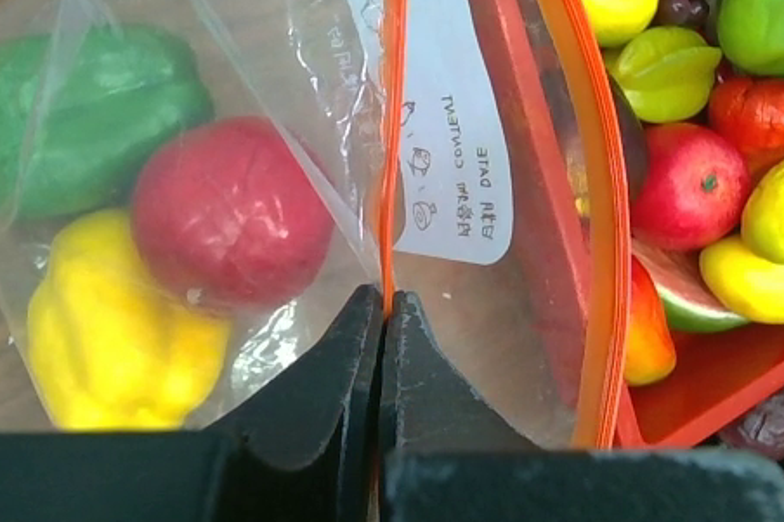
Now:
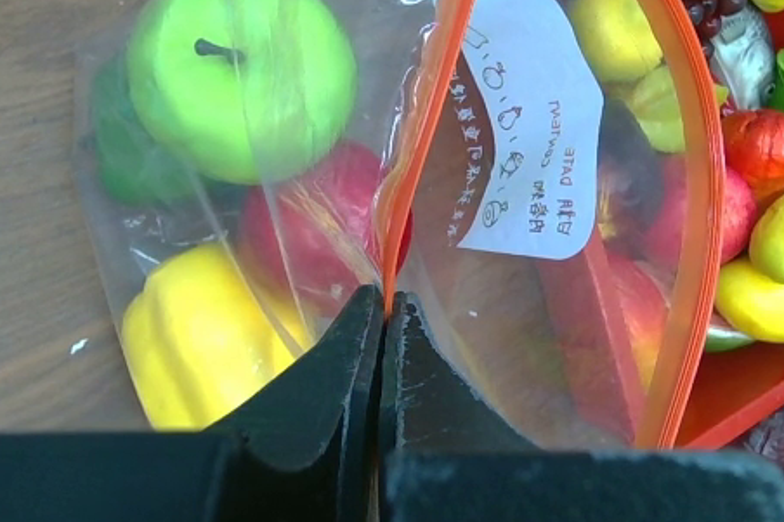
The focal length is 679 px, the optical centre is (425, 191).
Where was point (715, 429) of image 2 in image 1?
[706, 414]
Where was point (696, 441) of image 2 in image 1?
[684, 428]
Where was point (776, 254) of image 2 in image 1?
[768, 231]
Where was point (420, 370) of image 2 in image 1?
on the gripper
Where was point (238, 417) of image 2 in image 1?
on the gripper
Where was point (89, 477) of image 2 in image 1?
on the gripper
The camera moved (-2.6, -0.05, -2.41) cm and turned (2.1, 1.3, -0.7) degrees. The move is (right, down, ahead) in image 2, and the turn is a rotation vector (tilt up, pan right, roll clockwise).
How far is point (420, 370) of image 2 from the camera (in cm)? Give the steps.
In image 1: it moves with the camera, so can't triangulate
Depth ≈ 9.8 cm
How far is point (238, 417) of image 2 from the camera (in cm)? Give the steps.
In image 1: it moves with the camera, so can't triangulate
Depth ≈ 8.1 cm
